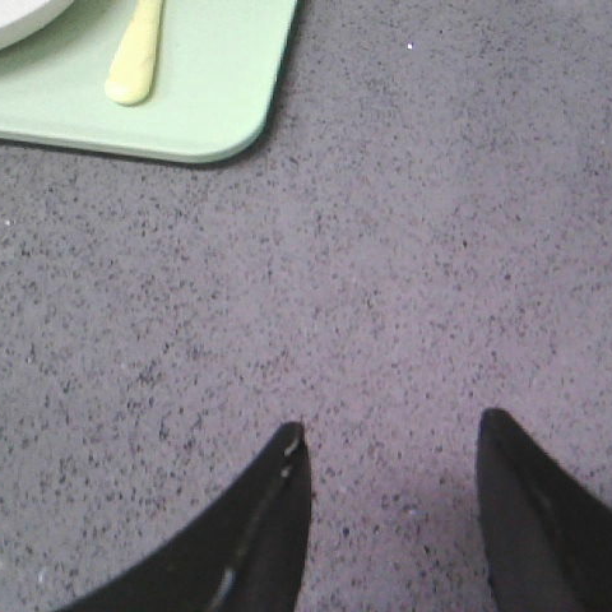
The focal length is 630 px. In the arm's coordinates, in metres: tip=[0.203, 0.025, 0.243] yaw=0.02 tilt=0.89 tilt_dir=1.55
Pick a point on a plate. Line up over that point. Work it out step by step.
Plate: at (22, 24)
Spot straight below the gripper: (389, 564)
Offset right in the picture: about -0.186 m
Offset up in the picture: about 0.256 m
Picture right, in the arm's axes = (cos(yaw), sin(yaw)) = (cos(0.02), sin(0.02)) = (1.000, 0.020)
Picture up, in the arm's axes = (-sin(yaw), cos(yaw)) = (-0.020, 1.000)
Move = offset right * picture right + offset up * picture up = -0.186 * (1.000, 0.020) + 0.256 * (-0.020, 1.000) = (-0.191, 0.252) m
Target = tip + move = (0.203, 0.025) + (-0.191, 0.252) = (0.012, 0.277) m
Length of the move = sqrt((-0.191)^2 + 0.252^2) = 0.316 m
Lined up before moving (within 0.02 m)? 0.316 >= 0.02, so no
